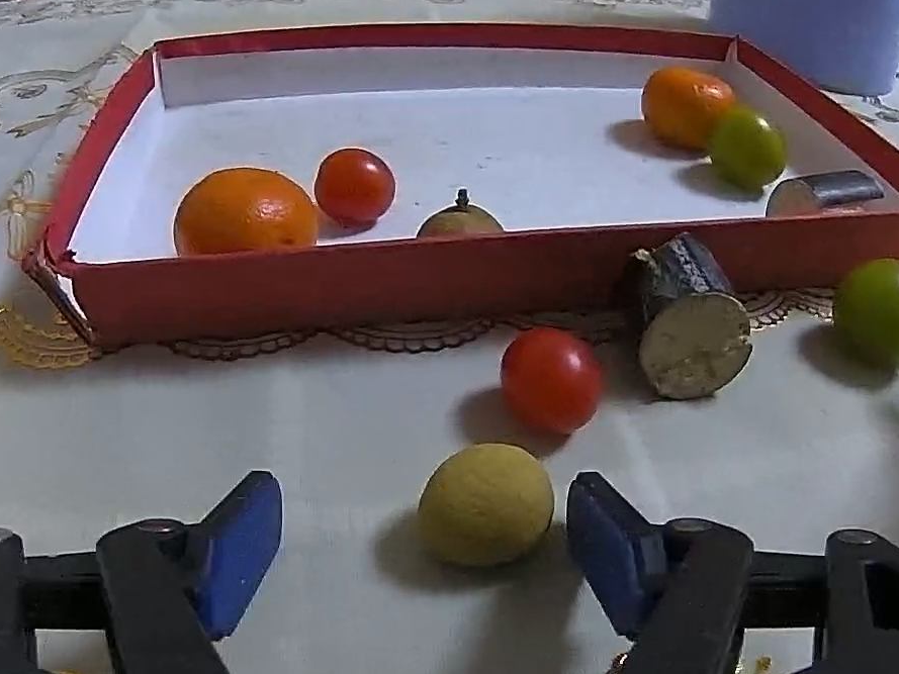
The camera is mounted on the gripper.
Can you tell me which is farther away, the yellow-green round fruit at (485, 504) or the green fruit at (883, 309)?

The green fruit.

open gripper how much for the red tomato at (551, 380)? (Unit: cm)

2.6 cm.

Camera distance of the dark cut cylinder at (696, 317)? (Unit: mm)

193 mm.

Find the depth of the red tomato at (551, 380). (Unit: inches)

7.2 in.

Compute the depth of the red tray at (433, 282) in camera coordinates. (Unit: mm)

212 mm.

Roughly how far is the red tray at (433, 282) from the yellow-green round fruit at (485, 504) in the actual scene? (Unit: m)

0.079 m.

